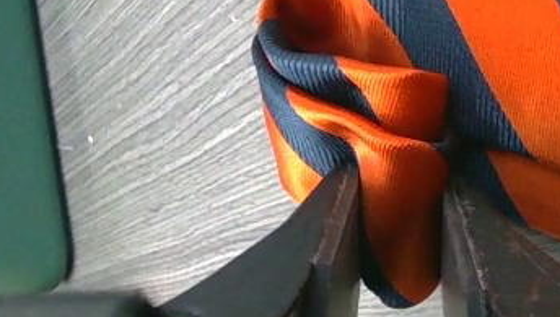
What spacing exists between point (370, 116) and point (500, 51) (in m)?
0.028

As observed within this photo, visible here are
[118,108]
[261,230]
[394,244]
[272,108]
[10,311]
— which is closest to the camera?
[10,311]

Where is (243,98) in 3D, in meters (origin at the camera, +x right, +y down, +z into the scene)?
(-0.010, -0.019, 0.220)

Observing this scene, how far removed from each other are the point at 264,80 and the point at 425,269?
0.175 feet

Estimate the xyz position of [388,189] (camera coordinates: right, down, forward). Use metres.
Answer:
(0.020, 0.006, 0.127)

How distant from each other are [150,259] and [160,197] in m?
0.029

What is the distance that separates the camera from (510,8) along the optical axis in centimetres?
12.5

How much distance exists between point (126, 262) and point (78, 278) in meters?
0.056

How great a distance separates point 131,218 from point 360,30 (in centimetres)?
17.4

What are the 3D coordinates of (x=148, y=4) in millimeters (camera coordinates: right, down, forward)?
(-46, -56, 263)

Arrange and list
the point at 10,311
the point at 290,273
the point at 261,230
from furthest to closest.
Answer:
the point at 261,230, the point at 290,273, the point at 10,311

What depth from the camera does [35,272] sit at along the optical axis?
0.346 metres

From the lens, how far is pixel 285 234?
108 millimetres

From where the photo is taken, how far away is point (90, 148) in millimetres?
325

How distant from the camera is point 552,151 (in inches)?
4.73

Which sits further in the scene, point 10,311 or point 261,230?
point 261,230

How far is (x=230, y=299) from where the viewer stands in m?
0.084

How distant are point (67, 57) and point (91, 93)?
0.095 ft

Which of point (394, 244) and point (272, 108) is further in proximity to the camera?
point (272, 108)

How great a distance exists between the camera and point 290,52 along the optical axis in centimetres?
15.0

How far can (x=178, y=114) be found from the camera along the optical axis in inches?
10.05

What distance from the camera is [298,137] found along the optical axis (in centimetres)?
14.6

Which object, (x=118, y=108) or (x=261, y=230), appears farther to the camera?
(x=118, y=108)
